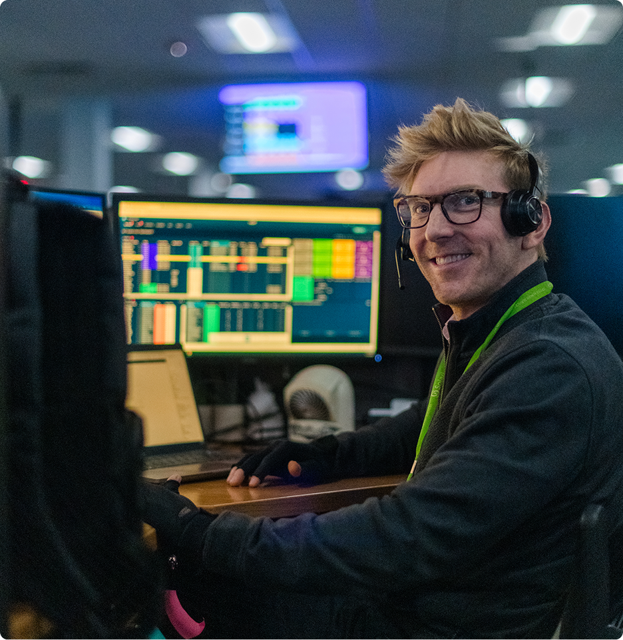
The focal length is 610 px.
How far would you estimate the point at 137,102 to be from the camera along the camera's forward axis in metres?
6.20

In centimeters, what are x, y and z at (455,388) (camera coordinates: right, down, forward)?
(23, 11, 98)

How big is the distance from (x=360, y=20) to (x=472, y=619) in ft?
13.7

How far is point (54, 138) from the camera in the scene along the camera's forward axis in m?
6.83

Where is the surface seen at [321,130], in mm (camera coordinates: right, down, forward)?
(61, -1189, 3840)

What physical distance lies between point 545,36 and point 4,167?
4.59 m

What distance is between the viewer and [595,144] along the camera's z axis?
689 cm

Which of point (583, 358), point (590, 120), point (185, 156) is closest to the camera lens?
point (583, 358)

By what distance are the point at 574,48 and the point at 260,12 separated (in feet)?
7.61

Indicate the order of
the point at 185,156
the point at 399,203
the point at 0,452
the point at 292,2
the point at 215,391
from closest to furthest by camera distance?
the point at 0,452
the point at 399,203
the point at 215,391
the point at 292,2
the point at 185,156

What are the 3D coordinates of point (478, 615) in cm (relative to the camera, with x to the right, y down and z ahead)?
(23, 40, 83)

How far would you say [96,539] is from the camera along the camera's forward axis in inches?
24.3

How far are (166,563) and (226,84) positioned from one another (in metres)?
5.41

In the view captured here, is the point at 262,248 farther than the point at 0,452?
Yes

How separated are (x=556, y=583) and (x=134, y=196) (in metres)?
1.32

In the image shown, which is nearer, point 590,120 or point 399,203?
point 399,203

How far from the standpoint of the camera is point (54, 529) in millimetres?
597

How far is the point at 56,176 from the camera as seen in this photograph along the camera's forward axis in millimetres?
6031

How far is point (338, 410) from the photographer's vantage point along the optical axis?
1.65m

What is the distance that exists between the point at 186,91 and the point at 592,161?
16.5 feet

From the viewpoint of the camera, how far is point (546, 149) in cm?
696

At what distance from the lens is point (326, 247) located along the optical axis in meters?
1.69

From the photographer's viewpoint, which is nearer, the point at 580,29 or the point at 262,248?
the point at 262,248
